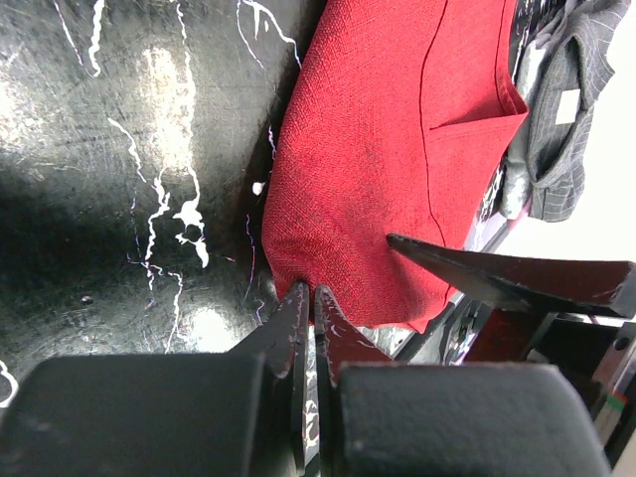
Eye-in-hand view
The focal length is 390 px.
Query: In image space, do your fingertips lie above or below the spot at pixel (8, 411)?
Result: Above.
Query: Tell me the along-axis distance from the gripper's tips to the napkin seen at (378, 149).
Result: About 80 mm.
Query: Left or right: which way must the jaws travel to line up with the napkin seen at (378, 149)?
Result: Right.
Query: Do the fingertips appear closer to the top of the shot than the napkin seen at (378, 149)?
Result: No.
